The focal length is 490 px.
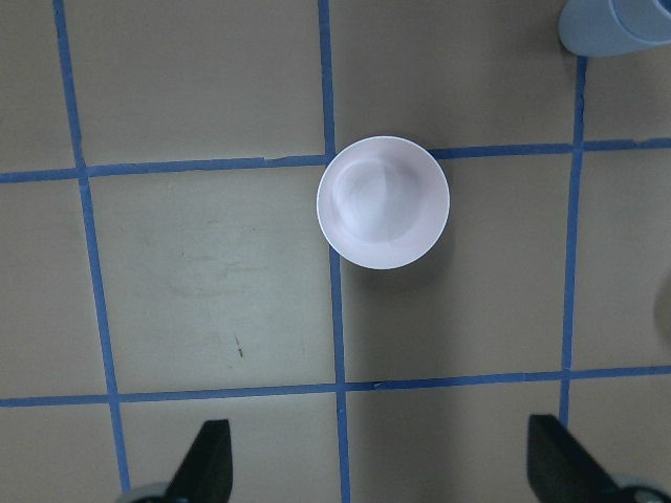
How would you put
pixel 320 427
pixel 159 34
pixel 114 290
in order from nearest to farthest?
pixel 159 34 → pixel 114 290 → pixel 320 427

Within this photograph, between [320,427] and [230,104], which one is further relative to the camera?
[320,427]

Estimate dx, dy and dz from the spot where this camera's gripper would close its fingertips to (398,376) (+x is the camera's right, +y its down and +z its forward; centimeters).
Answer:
(5.1, 7.2, 35.1)

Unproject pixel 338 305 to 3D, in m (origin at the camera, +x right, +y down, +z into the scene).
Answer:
(0.000, 0.053, 0.495)

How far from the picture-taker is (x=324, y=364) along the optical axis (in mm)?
508

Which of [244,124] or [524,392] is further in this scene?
[524,392]

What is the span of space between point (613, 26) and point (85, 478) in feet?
2.155

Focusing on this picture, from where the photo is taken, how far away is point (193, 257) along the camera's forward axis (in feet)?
1.587

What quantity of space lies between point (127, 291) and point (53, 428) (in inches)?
6.93

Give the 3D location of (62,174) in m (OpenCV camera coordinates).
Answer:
(-0.265, -0.076, 0.466)

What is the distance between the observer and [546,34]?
0.448 metres

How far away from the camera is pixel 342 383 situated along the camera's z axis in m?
0.512

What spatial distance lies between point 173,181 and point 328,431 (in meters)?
0.304

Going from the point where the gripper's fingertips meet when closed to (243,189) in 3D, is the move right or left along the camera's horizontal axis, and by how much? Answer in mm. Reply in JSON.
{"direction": "left", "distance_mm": 104}

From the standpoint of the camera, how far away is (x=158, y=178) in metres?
0.468

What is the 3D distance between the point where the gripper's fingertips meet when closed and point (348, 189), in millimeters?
331

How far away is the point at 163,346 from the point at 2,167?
230 millimetres

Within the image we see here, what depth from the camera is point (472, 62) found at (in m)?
0.452

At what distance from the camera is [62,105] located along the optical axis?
1.489ft

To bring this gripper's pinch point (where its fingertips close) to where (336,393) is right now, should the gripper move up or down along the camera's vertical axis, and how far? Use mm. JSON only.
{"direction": "down", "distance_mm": 91}

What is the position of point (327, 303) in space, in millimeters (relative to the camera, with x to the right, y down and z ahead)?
(-11, 51, 495)

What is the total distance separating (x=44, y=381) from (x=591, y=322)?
0.573m

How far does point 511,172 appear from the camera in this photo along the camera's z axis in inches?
18.58

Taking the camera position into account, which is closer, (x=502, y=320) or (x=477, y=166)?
(x=477, y=166)

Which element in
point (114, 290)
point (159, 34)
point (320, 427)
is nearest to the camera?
point (159, 34)

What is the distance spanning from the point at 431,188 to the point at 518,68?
0.461 ft

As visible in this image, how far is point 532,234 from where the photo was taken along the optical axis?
48.4cm
